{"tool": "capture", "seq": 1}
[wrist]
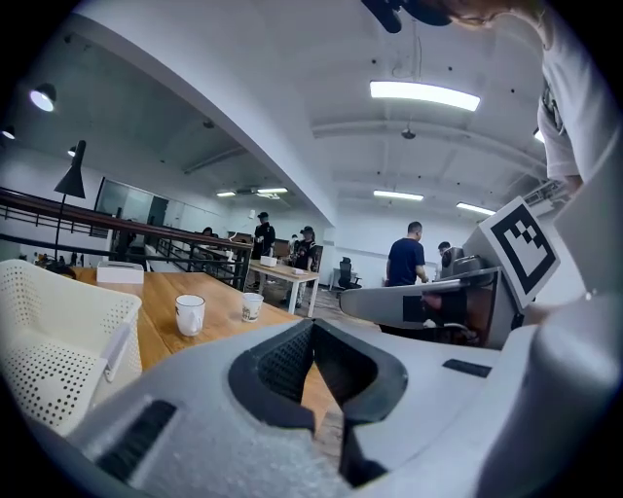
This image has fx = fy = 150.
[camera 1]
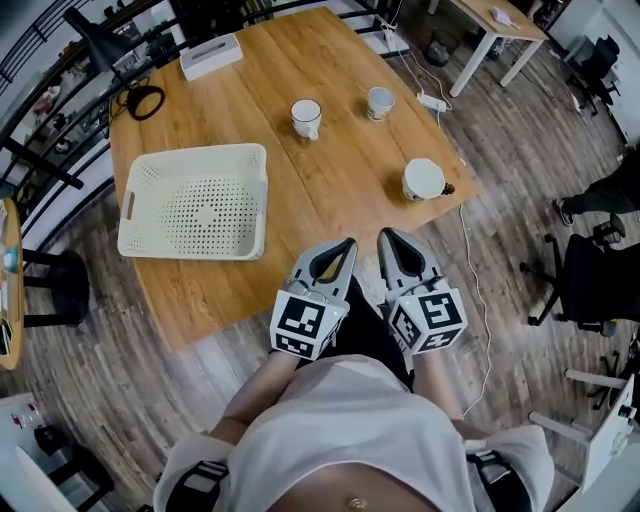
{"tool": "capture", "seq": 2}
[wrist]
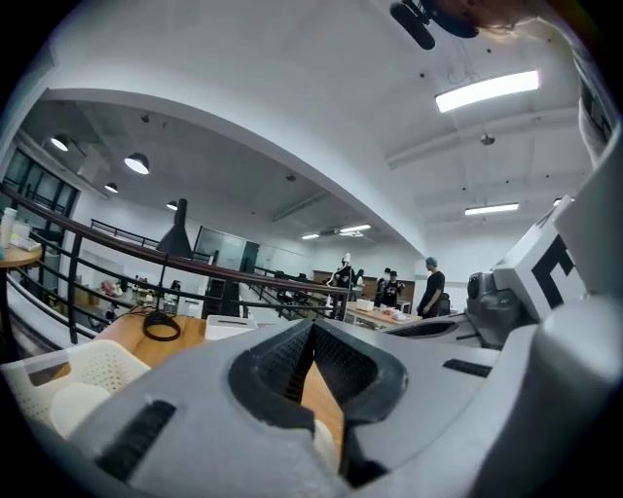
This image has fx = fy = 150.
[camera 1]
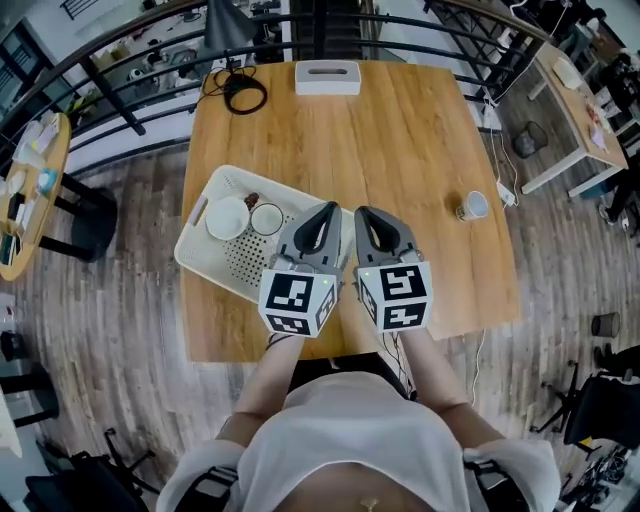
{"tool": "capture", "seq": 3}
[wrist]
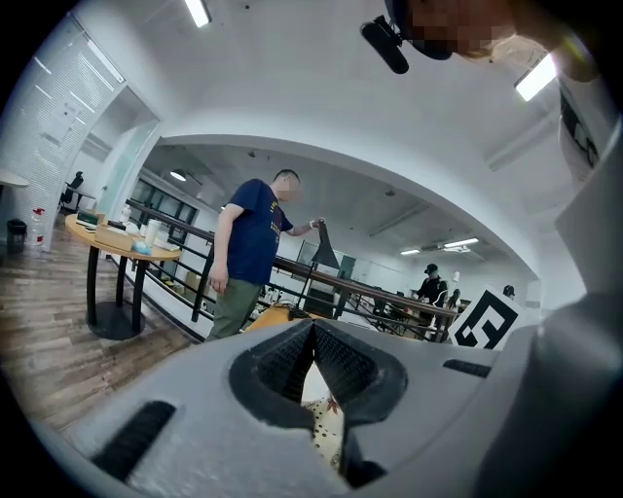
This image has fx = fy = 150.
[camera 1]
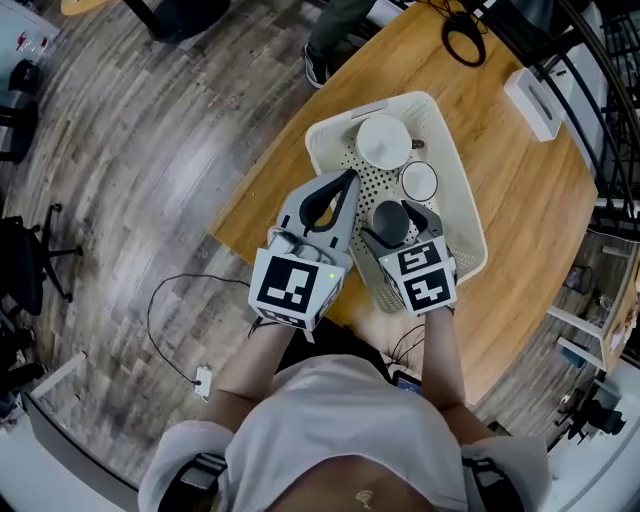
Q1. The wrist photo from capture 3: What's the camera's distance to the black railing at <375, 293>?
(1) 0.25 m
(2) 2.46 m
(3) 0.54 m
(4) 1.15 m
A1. 4

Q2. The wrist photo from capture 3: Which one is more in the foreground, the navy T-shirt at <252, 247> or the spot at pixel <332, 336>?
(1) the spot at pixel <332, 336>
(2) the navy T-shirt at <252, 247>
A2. 1

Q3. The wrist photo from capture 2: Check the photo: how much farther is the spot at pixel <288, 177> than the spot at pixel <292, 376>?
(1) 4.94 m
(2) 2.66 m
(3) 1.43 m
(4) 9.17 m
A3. 2

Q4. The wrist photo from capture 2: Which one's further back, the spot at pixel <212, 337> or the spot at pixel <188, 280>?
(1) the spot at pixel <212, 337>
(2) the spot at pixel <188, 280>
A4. 2

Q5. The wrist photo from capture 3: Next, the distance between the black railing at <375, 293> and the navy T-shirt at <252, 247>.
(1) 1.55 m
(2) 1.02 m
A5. 2

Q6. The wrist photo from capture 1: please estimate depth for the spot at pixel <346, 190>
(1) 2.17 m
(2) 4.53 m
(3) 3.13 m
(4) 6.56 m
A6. 2

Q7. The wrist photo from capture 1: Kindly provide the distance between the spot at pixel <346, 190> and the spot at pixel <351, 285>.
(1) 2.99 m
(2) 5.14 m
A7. 1

